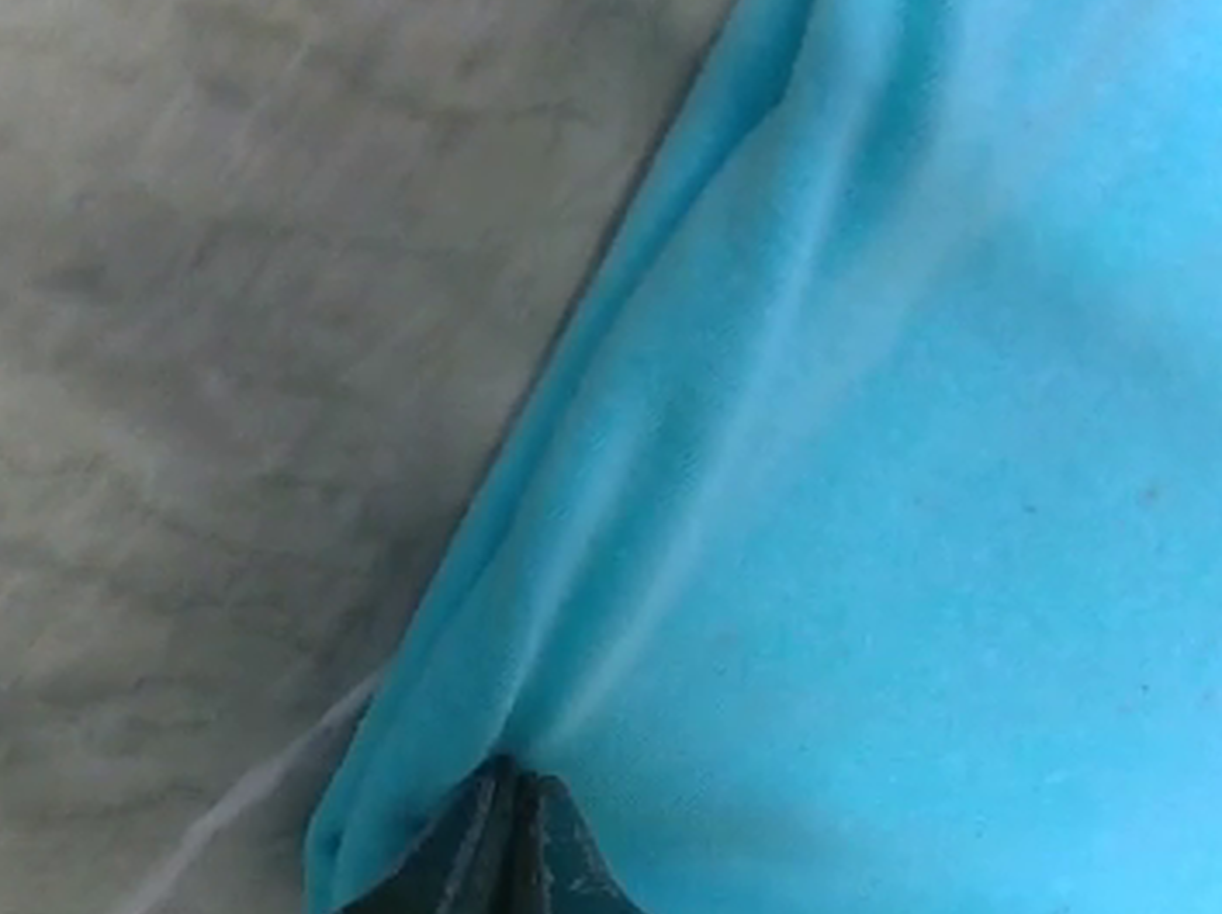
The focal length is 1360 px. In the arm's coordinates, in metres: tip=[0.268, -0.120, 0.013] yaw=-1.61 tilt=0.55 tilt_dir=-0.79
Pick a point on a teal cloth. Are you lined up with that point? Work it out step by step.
Teal cloth: pixel (1061, 562)
Spot straight below the gripper: (505, 789)
Gap right in the image ≈ 0.066 m
Gap up in the image ≈ 0.020 m
Image right, in the arm's axes = (cos(yaw), sin(yaw)) = (cos(-1.61), sin(-1.61)) = (-0.039, -0.999)
Image up, in the arm's axes = (-sin(yaw), cos(yaw)) = (0.999, -0.039)
Move = gap right × image right + gap up × image up = 0.066 × (-0.039, -0.999) + 0.020 × (0.999, -0.039) = (0.017, -0.067) m
Goal = tip + move = (0.268, -0.120) + (0.017, -0.067) = (0.285, -0.187) m
Distance to move = √(0.017² + (-0.067)²) = 0.069 m
Lined up (within 0.02 m)? 0.069 ≥ 0.02, so no
